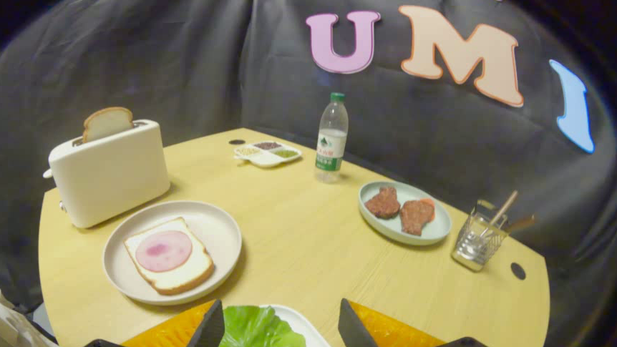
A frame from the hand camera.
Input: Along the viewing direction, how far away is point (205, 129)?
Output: 39.0 inches.
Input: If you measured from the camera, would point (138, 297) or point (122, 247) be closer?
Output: Point (138, 297).
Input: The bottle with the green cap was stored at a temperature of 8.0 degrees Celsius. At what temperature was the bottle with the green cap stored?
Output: The bottle was stored at 8.0 degrees Celsius.
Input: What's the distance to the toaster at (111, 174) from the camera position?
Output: 11.7 inches.
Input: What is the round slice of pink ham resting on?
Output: The slice of ham is resting on a piece of bread.
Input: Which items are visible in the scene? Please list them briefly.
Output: Toaster, bread, ham, plates, bottle, meat, lettuce, sauce dish, metal basket, wall letters
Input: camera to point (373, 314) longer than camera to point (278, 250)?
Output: No.
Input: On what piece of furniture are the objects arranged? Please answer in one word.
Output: Table
